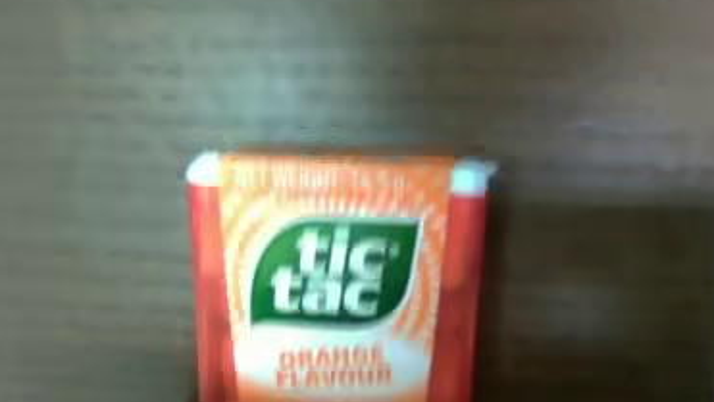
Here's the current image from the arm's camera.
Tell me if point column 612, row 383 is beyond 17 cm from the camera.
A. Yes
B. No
B. No
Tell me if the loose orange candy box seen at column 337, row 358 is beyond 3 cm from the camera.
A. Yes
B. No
A. Yes
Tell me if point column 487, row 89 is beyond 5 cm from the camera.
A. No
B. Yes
B. Yes
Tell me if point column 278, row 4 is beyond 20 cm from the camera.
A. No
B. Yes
A. No
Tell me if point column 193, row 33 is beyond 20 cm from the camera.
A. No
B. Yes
A. No
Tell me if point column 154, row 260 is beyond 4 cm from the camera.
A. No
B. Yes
B. Yes
